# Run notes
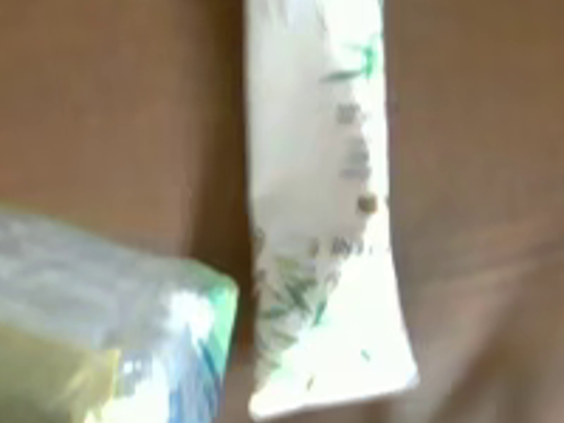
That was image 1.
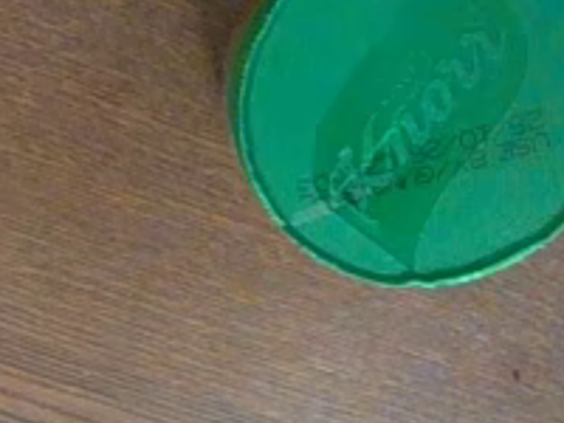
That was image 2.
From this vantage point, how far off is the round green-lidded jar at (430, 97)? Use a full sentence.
The z-distance from the camera to the round green-lidded jar at (430, 97) is 17.2 cm.
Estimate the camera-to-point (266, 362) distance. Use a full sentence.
Looking through the camera, point (266, 362) is about 26.8 cm away.
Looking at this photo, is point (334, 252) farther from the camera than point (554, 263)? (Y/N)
N.
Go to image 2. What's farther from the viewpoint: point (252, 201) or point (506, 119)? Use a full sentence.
Between point (252, 201) and point (506, 119), the object deeper in the scene is point (252, 201).
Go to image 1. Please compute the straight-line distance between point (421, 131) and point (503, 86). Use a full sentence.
The actual distance between point (421, 131) and point (503, 86) is close to 4.6 cm.
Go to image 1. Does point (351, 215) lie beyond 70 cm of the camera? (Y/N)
N.
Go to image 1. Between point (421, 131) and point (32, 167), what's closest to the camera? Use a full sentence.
Of point (421, 131) and point (32, 167), the camera is closer to point (32, 167).
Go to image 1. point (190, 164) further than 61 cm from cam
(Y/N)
N.
